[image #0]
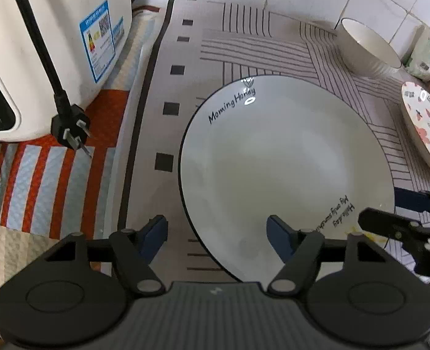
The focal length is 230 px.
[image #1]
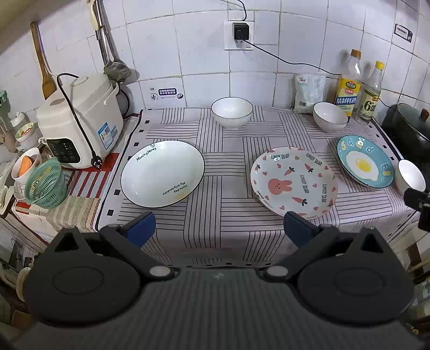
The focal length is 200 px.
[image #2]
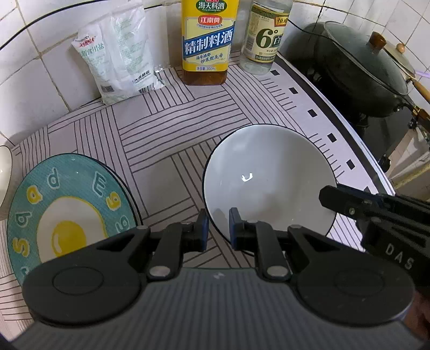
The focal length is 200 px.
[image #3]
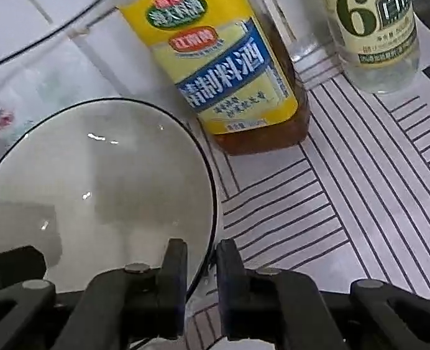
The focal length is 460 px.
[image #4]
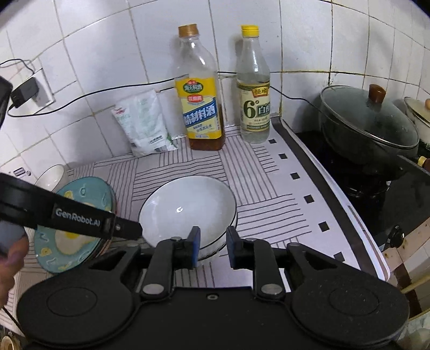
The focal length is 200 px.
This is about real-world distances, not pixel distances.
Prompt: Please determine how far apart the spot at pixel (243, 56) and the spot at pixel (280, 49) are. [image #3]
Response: 4.5 centimetres

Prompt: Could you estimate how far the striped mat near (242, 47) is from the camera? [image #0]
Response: 26.7 centimetres

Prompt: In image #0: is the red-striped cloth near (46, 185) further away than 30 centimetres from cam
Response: no

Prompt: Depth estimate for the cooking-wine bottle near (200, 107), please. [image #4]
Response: 35.4 centimetres

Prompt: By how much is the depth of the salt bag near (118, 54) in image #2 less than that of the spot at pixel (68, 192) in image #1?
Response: 24.0 centimetres

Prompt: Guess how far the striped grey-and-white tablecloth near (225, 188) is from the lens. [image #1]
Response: 44.5 centimetres

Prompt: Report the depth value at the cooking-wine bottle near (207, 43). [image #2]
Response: 24.6 centimetres

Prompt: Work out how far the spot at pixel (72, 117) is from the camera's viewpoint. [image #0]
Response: 13.7 centimetres

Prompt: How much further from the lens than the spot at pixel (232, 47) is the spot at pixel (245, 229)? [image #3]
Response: 4.5 centimetres

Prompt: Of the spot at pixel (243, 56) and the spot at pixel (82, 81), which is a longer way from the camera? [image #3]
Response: the spot at pixel (82, 81)

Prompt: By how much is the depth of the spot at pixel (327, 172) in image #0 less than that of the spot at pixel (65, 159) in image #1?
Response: 24.2 centimetres

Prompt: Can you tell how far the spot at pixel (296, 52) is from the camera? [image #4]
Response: 36.6 centimetres

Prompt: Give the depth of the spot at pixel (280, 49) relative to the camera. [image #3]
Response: 30.4 centimetres

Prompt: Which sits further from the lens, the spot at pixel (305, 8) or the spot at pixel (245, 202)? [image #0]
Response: the spot at pixel (305, 8)

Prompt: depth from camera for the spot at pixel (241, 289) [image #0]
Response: 6.0 centimetres

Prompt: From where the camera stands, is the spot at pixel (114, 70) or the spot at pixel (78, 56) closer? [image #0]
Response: the spot at pixel (78, 56)

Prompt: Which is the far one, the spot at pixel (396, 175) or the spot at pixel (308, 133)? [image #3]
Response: the spot at pixel (308, 133)

